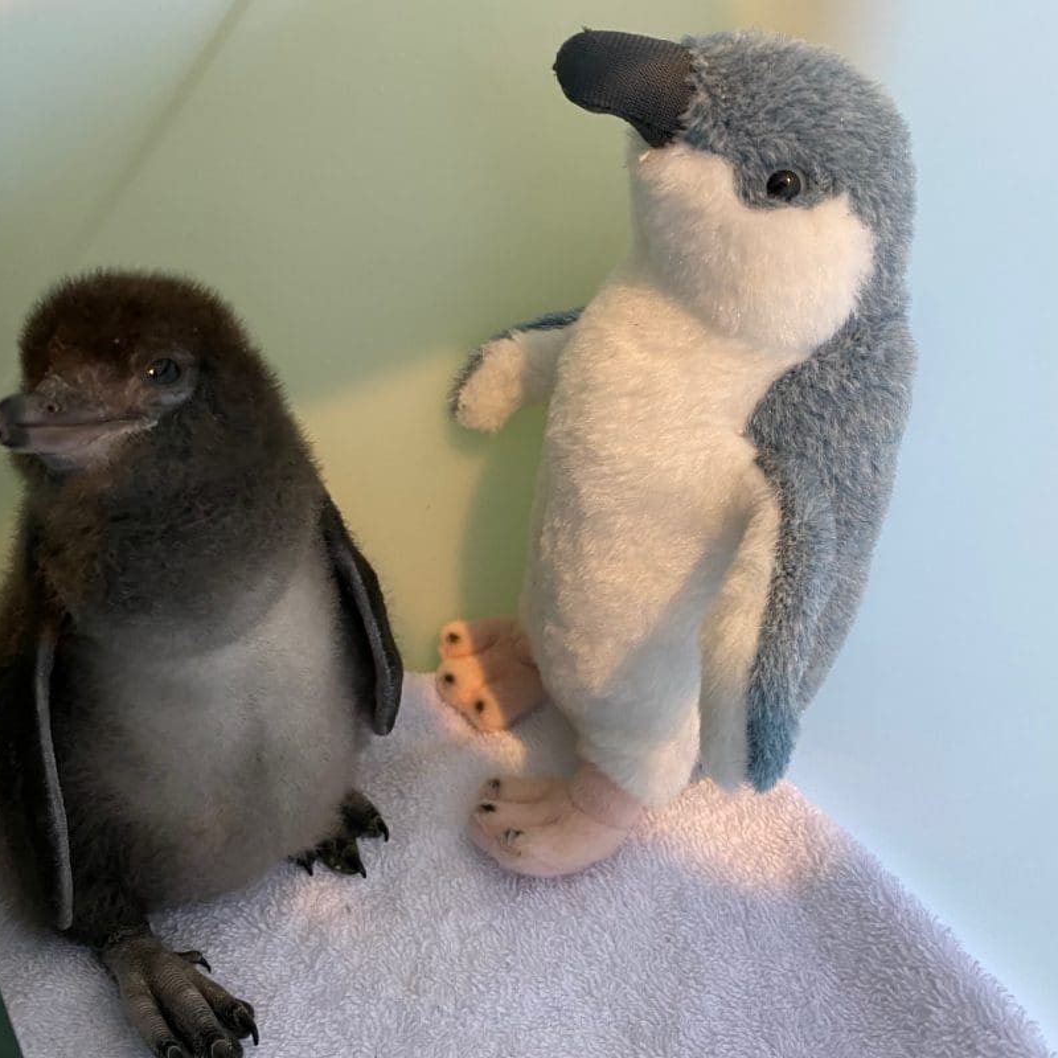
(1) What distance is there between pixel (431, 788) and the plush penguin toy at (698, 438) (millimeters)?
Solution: 206 mm
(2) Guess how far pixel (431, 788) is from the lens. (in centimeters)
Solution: 75.2 cm
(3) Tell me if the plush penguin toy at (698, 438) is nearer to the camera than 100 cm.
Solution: yes
